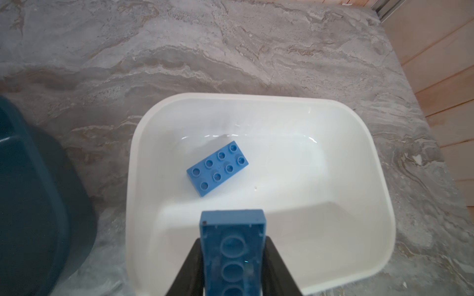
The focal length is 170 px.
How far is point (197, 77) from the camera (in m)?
0.230
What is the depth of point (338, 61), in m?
0.304
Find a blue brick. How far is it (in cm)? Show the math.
Pixel: (208, 174)
Edge pixels: (193, 184), (241, 152)
Span in the image = √((241 - 193)² + (184 - 152)²) = 58 px
Physical span ≈ 6.3 cm
Depth = focal length × physical span / span in the image = 170 × 6.3 / 58 = 18.5 cm
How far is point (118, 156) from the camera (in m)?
0.181
